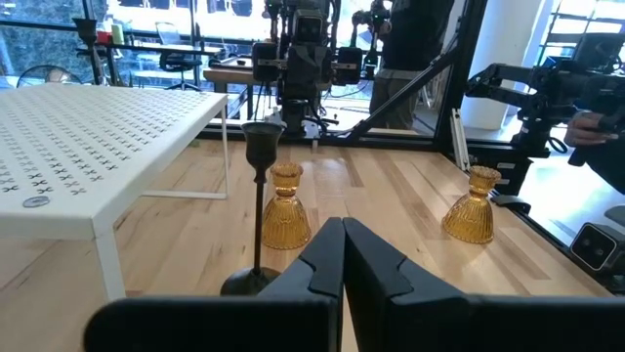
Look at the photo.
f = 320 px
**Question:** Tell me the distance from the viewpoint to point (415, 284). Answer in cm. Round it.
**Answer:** 6 centimeters

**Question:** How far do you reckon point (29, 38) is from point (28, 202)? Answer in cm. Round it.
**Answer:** 462 centimeters

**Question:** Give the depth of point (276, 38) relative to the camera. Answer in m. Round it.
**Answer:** 0.60 meters

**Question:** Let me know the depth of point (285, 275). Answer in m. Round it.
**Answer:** 0.07 meters

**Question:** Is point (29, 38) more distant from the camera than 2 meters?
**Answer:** yes

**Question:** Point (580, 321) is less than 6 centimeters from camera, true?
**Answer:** yes

